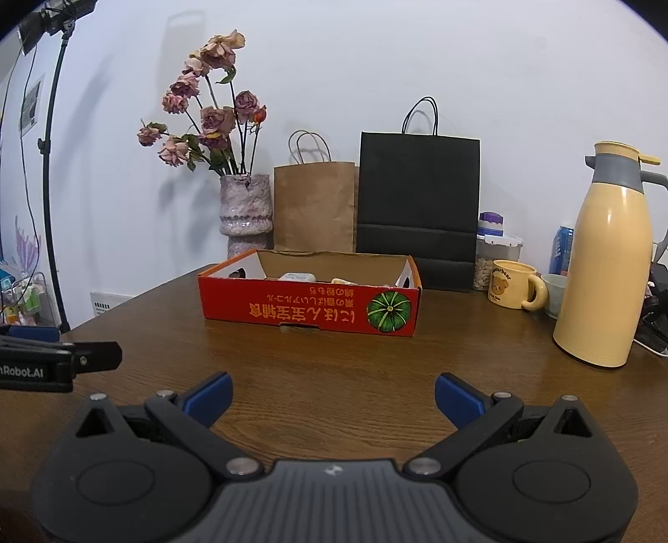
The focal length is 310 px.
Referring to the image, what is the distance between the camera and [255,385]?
0.985 ft

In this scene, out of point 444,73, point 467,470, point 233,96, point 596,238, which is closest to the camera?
point 467,470

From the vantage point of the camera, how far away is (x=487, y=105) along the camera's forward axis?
24.35 inches

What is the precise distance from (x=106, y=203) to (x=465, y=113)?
4.096ft

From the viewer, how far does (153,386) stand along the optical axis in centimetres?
28.0

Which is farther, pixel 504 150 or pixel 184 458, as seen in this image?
pixel 504 150

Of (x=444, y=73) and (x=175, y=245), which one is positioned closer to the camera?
(x=444, y=73)

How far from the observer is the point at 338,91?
697 mm

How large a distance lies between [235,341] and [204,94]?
2.597ft

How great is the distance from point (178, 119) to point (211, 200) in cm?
31.2

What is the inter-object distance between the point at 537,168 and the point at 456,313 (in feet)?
1.515

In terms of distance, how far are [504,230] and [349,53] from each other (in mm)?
598

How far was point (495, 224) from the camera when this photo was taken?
0.591 m

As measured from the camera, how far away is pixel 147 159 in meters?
0.873

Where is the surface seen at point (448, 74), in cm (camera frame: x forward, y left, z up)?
(62.1, -28.0, 49.8)

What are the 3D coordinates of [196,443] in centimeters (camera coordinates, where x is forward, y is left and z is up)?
(5.8, 3.2, -3.8)

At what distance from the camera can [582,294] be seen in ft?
1.075

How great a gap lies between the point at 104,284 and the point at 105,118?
695 mm

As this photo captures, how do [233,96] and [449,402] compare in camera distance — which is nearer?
[449,402]

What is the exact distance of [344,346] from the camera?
0.389 m

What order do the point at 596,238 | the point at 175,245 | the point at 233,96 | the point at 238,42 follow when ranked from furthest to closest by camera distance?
1. the point at 175,245
2. the point at 233,96
3. the point at 238,42
4. the point at 596,238

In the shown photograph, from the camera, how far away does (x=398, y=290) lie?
0.398m

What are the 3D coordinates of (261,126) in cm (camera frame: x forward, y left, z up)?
(76.3, 19.5, 39.8)
